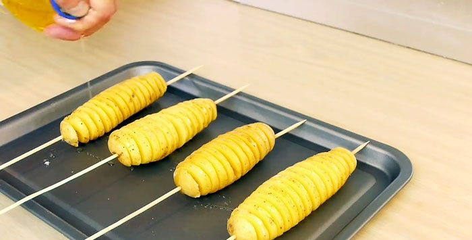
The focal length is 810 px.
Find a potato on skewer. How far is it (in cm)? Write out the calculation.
Position in the image: (163, 131)
Edges: (112, 153), (247, 85)
Size in the image = √((247 − 112)² + (153 − 85)²) = 151 px
True size ≈ 10.5 cm
Distance from the camera = focal length × true size / size in the image = 810 × 10.5 / 151 = 56.3 cm
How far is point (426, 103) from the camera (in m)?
0.62
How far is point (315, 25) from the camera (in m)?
0.76
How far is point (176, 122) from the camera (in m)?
0.57
